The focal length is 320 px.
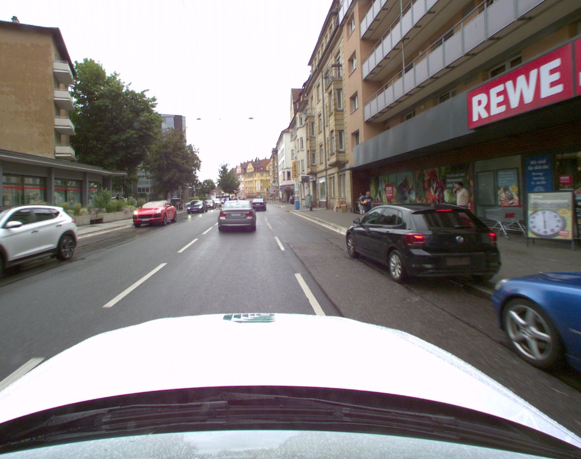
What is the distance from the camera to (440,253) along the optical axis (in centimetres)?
586

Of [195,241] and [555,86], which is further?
[195,241]

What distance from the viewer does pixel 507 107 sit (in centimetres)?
835

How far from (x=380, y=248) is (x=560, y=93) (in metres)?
4.76

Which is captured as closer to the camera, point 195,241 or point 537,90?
point 537,90

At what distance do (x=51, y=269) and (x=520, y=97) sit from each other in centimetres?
1204

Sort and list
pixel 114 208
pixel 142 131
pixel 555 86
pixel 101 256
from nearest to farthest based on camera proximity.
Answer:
1. pixel 555 86
2. pixel 101 256
3. pixel 114 208
4. pixel 142 131

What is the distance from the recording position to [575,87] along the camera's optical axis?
6.71 meters

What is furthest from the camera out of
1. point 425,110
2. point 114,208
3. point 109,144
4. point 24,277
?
point 109,144

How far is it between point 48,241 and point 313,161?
33.3 metres

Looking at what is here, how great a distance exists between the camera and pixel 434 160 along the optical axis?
50.4 feet

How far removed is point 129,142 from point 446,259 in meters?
38.4

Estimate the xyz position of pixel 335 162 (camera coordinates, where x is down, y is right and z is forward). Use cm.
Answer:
(-531, 341, 2535)

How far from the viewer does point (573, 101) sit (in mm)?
6954

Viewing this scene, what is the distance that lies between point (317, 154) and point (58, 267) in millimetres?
30702

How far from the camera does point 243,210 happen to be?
13430 mm

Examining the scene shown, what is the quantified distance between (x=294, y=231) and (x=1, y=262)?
1014 cm

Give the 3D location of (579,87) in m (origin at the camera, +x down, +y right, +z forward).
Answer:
(-2.72, 5.44, 6.64)

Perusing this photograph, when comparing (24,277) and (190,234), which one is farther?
(190,234)

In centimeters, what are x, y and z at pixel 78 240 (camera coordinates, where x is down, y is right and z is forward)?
(36, -647, 885)

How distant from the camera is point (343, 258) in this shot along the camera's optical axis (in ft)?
27.7

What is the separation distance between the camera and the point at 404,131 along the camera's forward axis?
13.8 metres

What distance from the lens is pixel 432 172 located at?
15.7 meters
